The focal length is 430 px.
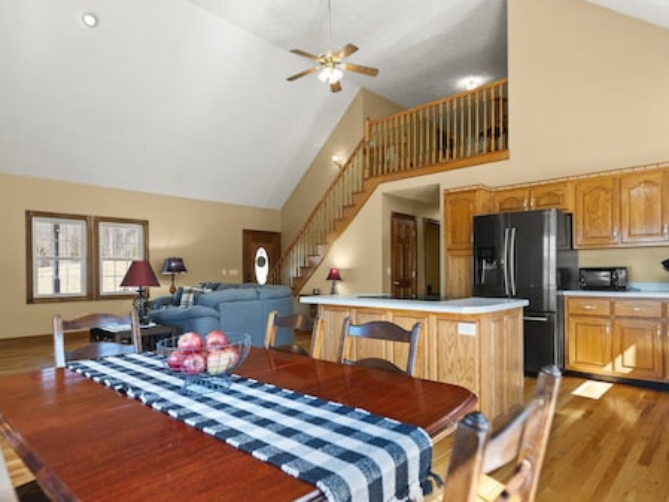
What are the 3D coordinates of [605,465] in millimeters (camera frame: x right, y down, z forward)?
(1588, 1257, 2364)

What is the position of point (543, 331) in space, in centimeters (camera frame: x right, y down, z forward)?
(218, 84, 432)

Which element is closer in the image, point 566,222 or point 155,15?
point 566,222

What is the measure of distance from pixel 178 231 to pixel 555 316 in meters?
6.83

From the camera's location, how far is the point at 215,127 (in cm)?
765

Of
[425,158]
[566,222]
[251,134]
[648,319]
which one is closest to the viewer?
[648,319]

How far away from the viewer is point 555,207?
4.63 metres

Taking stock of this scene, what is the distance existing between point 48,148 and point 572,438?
7.59m

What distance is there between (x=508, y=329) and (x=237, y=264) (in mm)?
7078

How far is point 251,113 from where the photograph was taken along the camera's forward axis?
25.7 ft

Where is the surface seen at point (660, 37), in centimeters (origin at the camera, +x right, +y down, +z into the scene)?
(337, -219, 442)

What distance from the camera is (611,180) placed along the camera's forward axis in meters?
4.40

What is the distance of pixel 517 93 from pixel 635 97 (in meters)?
1.30

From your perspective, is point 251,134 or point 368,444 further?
point 251,134

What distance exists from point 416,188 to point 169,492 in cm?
624

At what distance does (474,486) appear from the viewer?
1.67 ft

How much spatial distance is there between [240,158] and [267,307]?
3.77m

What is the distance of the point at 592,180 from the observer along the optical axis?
14.9 feet

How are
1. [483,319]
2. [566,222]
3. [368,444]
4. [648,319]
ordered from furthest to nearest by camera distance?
[566,222], [648,319], [483,319], [368,444]

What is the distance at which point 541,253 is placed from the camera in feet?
14.2

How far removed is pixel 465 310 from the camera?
2.68m

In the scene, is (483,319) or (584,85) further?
(584,85)

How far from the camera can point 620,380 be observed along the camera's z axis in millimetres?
4040
